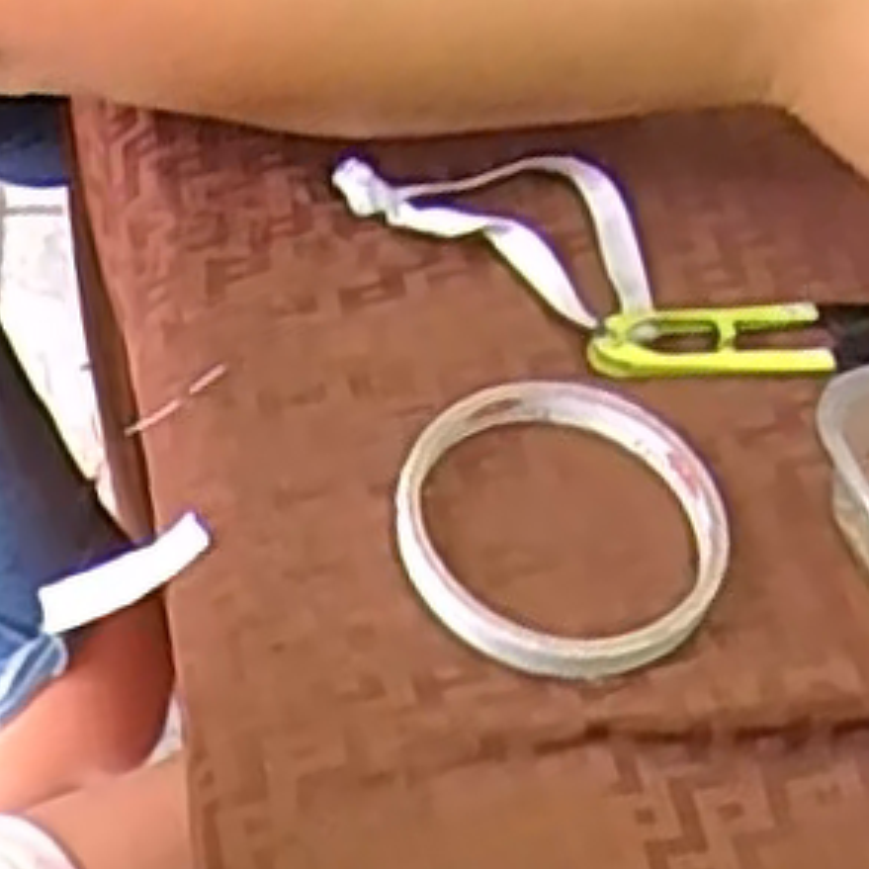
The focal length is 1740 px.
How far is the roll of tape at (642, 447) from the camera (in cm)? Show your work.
Endpoints: (394, 533), (731, 533)
Actual size ≈ 9.0 cm
Size in the image = 731 - 394 = 337 px
Depth = focal length * actual size / size in the image = 1740 * 9.0 / 337 = 46.5 cm
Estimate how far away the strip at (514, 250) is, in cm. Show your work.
Endpoints: (352, 156), (651, 309)
Actual size ≈ 10.3 cm
Size in the image = sqrt((651 - 352)^2 + (309 - 156)^2) = 336 px
Depth = focal length * actual size / size in the image = 1740 * 10.3 / 336 = 53.3 cm
